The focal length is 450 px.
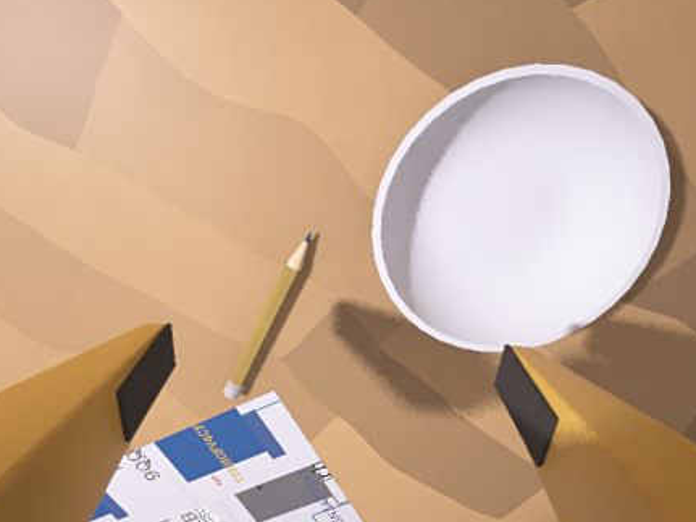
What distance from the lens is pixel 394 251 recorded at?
187 mm

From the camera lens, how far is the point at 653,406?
0.24m

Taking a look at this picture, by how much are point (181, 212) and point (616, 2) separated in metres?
0.18

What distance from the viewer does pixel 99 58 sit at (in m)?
0.18

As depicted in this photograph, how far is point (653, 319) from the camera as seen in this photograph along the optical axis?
0.717 feet

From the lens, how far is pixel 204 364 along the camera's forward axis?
0.727 ft

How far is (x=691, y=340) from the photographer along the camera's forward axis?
223mm

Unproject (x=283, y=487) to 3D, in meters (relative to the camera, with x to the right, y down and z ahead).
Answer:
(-0.039, 0.134, 0.250)

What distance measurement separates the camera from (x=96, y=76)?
0.18 meters

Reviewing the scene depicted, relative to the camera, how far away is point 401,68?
0.18 metres

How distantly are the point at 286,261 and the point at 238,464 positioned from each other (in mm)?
128

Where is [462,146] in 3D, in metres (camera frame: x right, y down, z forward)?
(0.045, -0.044, 0.185)
